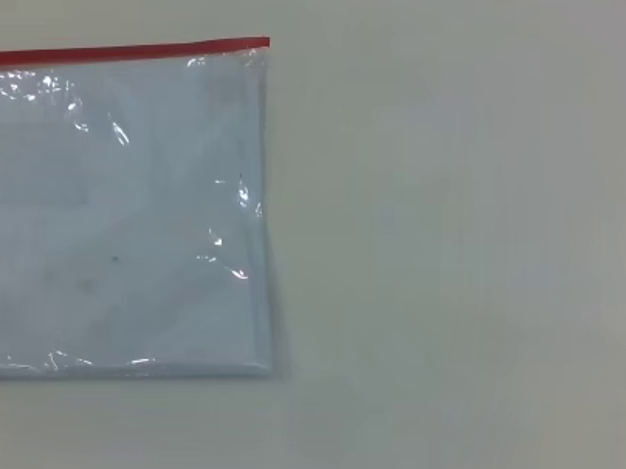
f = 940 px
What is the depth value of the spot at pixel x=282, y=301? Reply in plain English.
It's about 0.542 m away.
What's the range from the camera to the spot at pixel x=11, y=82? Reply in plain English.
That's 0.601 m.
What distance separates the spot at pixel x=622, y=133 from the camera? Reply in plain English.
Roughly 0.662 m from the viewpoint.
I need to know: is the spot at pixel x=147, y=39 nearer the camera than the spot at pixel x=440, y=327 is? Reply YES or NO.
NO
